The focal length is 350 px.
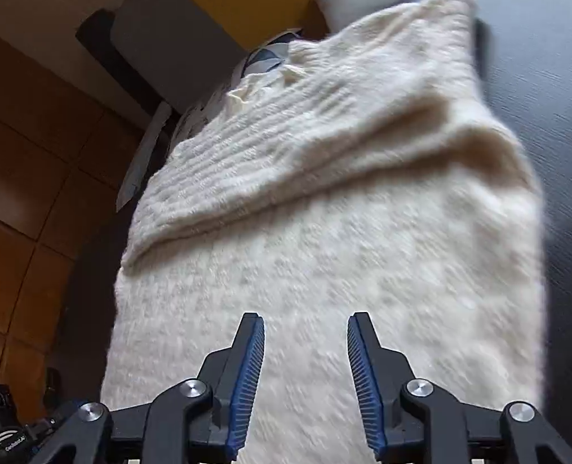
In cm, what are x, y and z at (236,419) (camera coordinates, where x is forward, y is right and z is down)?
(6.8, -1.1, 4.1)

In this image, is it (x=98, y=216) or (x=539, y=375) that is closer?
(x=539, y=375)

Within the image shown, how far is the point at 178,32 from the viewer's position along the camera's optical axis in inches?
34.69

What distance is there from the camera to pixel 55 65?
1.241 m

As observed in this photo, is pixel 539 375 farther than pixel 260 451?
No

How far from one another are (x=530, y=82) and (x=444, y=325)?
131 millimetres

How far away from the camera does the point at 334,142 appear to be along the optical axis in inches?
8.33

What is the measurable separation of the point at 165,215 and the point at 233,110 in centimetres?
13.9

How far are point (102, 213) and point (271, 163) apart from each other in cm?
134.4

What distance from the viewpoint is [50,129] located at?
4.047 feet

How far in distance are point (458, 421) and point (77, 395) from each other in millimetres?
595

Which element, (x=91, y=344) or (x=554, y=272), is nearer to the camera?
(x=554, y=272)

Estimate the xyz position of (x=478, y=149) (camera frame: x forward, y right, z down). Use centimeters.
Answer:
(14.5, 9.2, -4.0)

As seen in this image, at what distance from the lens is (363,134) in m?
0.199

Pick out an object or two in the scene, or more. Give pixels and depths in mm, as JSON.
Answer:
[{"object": "sweater", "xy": [329, 229], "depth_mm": 199}]

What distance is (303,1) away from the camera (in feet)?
2.417

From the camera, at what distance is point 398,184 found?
0.580ft

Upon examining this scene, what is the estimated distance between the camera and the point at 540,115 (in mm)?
124
